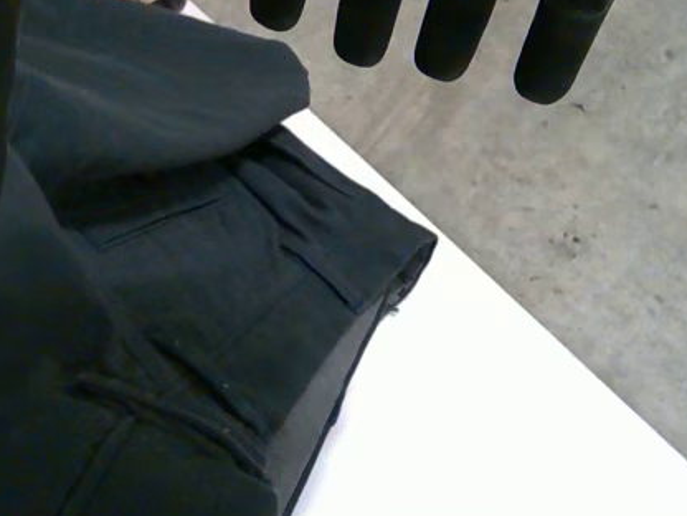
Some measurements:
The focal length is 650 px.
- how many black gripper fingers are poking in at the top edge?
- there are four black gripper fingers at the top.
- How far from the camera would you say the spot at column 317, row 255 is?
- Approximately 0.340 m.
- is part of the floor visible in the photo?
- yes, it is.
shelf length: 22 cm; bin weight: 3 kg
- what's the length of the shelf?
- the shelf is 22 cm long.
- Determine the distance from the spot at pixel column 545, row 209 to the spot at column 317, row 255.
- Best guess: 0.336 m.
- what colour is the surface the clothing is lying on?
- the surface under the clothing is white.
- i need the depth for the spot at pixel column 450, row 186
- It's about 0.644 m away.
